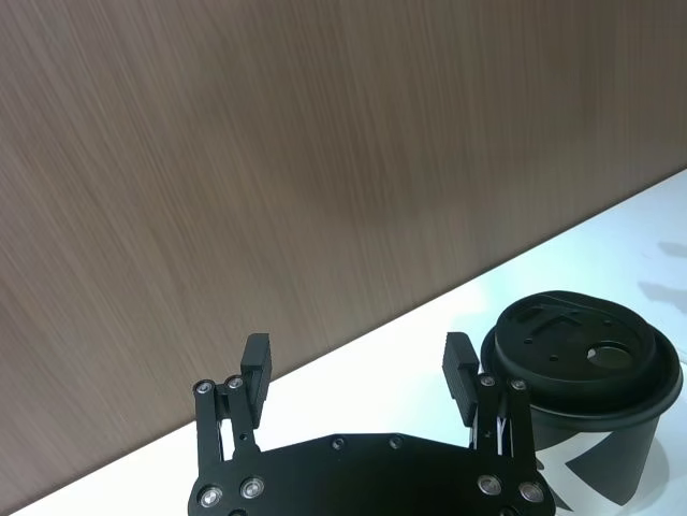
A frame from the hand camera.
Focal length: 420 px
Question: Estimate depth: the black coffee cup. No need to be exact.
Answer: 0.18 m

